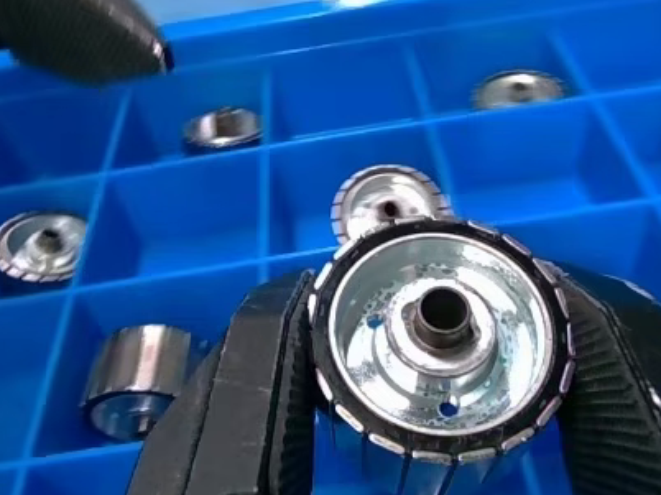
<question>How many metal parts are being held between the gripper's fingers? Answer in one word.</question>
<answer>One</answer>
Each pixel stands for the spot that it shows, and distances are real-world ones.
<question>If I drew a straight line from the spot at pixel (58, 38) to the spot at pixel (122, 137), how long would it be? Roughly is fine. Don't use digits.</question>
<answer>ten centimetres</answer>
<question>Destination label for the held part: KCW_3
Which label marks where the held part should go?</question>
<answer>The held part should go to KCW_3.</answer>
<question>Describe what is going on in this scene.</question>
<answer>A black gripper is holding a round, shiny metal part with a hollow tube at its center. Below it is a blue tray divided into compartments, some of which hold similar metal parts while others are empty.</answer>
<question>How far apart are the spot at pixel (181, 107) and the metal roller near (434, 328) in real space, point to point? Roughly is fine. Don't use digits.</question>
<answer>eighteen centimetres</answer>
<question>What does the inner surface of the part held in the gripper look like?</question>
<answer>It is shiny silver metal with blotchy, speckled marks.</answer>
